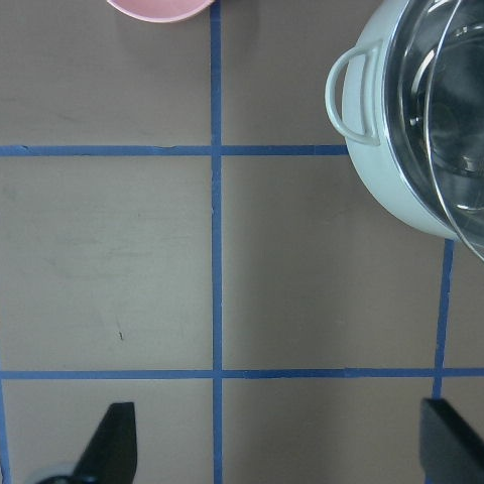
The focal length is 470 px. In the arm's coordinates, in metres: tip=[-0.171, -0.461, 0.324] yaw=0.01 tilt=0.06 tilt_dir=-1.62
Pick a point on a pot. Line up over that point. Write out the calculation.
Pot: at (451, 86)
Spot straight below the gripper: (251, 246)
Gap right in the image ≈ 0.177 m
Gap up in the image ≈ 0.150 m
Image right, in the arm's axes = (cos(yaw), sin(yaw)) = (cos(0.01), sin(0.01)) = (1.000, 0.010)
Image up, in the arm's axes = (-sin(yaw), cos(yaw)) = (-0.010, 1.000)
Move = gap right · image right + gap up · image up = 0.177 · (1.000, 0.010) + 0.150 · (-0.010, 1.000) = (0.175, 0.152) m
Target = tip + move = (-0.171, -0.461) + (0.175, 0.152) = (0.004, -0.309) m
Length of the move = √(0.175² + 0.152²) = 0.232 m
Already lined up (within 0.02 m)? 0.232 ≥ 0.02, so no
